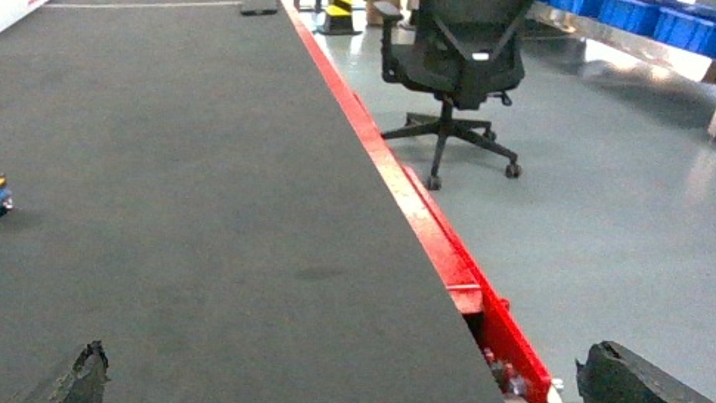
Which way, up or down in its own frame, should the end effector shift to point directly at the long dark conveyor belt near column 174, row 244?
down
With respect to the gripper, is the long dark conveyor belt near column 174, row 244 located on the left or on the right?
left
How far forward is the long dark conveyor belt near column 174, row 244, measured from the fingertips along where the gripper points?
37.8 centimetres
